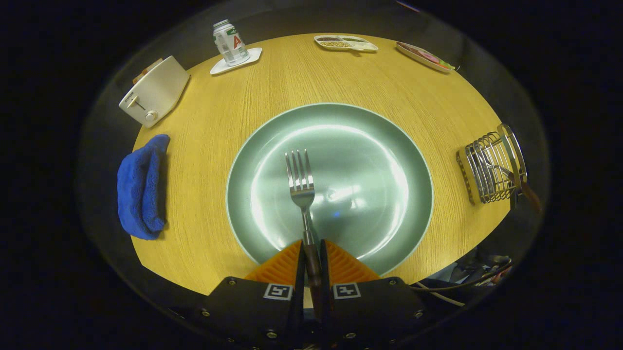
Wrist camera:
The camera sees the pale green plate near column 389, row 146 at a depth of 0.153 m.
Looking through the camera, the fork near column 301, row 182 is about 0.149 m away.
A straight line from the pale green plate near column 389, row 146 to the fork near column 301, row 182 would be 0.104 m long.
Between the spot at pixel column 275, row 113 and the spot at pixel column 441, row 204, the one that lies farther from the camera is the spot at pixel column 275, row 113.
